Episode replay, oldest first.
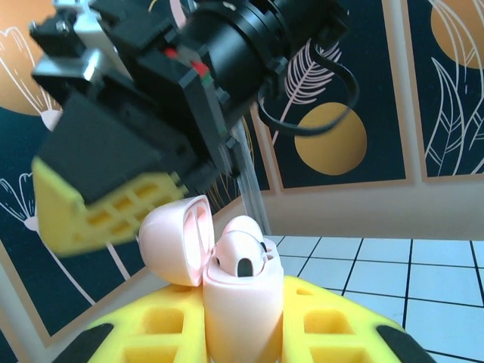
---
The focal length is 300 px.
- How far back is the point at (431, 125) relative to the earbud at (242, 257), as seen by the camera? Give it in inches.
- about 21.3 in
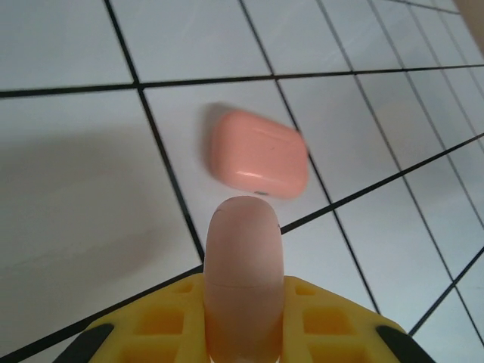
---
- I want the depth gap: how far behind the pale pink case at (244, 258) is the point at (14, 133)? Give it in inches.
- about 2.1 in
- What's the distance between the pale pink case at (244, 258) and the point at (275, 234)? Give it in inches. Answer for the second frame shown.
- about 0.5 in
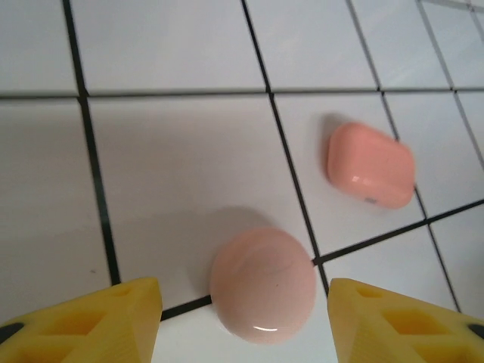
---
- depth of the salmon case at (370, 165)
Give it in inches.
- about 6.6 in
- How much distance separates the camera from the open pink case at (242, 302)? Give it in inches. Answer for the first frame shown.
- about 2.5 in
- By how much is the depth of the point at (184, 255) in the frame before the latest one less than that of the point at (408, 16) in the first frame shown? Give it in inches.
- 16.7 in
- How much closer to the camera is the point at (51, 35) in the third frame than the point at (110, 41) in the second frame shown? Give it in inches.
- 0.9 in
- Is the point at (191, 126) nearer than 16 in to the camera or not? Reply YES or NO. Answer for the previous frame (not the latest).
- YES
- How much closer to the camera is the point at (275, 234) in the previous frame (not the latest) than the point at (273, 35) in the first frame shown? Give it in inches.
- 2.8 in
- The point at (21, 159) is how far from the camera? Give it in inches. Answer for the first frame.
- about 16.9 in
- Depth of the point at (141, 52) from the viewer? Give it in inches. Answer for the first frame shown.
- about 4.3 in
